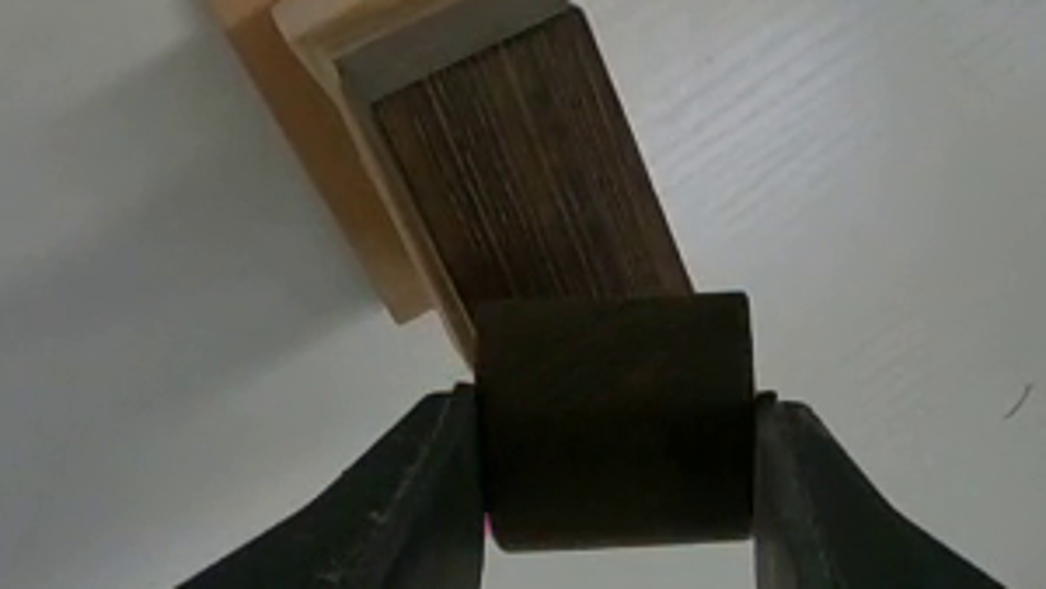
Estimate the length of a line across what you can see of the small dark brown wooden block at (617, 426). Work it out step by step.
True size ≈ 2.7 cm
Edge pixels: (613, 301), (622, 545)
Size in the image = √((622 - 613)² + (545 - 301)²) = 244 px
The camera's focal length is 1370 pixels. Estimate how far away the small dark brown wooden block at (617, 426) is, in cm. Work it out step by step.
Depth = focal length · true size / size in the image = 1370 · 2.7 / 244 = 15.2 cm
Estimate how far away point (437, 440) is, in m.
0.123
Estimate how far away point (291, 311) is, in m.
0.276
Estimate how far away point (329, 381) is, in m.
0.284
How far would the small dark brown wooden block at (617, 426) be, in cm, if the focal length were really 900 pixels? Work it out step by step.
Depth = focal length · true size / size in the image = 900 · 2.7 / 244 = 10.0 cm
